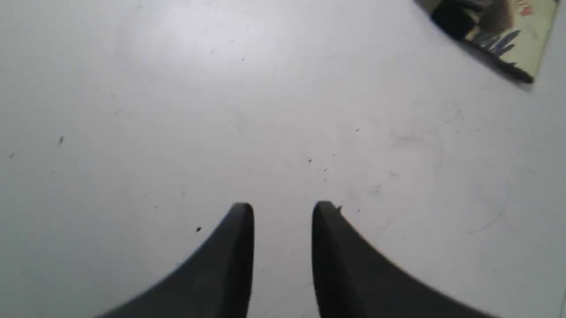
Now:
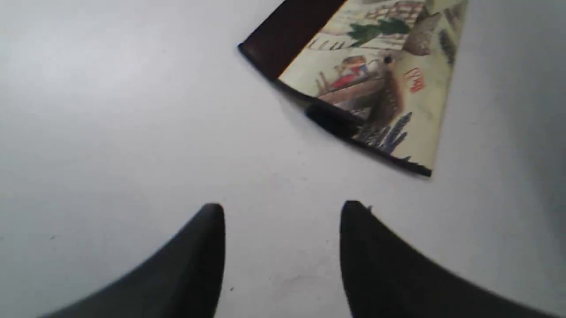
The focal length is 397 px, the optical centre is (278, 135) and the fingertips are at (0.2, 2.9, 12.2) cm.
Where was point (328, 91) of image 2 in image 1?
out of view
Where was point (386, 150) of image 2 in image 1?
[495, 53]
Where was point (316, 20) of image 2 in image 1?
out of view
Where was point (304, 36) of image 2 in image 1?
out of view
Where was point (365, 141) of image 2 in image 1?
[478, 44]
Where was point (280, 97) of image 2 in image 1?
[411, 1]
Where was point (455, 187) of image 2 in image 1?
[553, 102]
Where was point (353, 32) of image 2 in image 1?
out of view
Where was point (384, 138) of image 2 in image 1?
[495, 44]
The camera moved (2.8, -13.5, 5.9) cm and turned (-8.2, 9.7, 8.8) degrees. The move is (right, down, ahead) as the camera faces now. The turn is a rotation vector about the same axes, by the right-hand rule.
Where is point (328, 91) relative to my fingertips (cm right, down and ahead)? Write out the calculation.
Same point in image 1: out of view, so can't triangulate
Depth ≈ 22.7 cm
Right of the camera = (x − centre x) × depth ÷ focal length = (328 − 278) × 22.7 ÷ 397 = 2.9 cm
Down from the camera = (y − centre y) × depth ÷ focal length = (91 − 135) × 22.7 ÷ 397 = -2.5 cm
From the fingertips = (right, down, depth) − fingertips = (2.9, -2.5, 22.7) − (0.2, 2.9, 12.2) = (2.7, -5.4, 10.5) cm
Is that point where the fingertips would close? no
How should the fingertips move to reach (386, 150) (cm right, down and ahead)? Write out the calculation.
Same point in image 1: (495, 53)
Lens distortion: small
Corrected for the turn = (495, 53) rotated by (8.2, -9.7, -8.8) degrees = (404, -27)
Disparity in y = -27 − 150 = -177 px
Pixels from centre = -27 − 135 = -162 px
Depth = (focal length × move down − pixels from centre × move ahead) ÷ disparity = (397 × (-13.5) − (-162) × 5.9) ÷ (-177) = (-5359.5 − (-955.8)) ÷ (-177) = -4403.7 ÷ (-177) = 24.9 cm
Right of the camera = (x − centre x) × depth ÷ focal length = (386 − 278) × 24.9 ÷ 397 = 6.8 cm
Down from the camera = (y − centre y) × depth ÷ focal length = (150 − 135) × 24.9 ÷ 397 = 0.9 cm
From the fingertips = (right, down, depth) − fingertips = (6.8, 0.9, 24.9) − (0.2, 2.9, 12.2) = (6.6, -2.0, 12.7) cm
Is that point where the fingertips would close? no
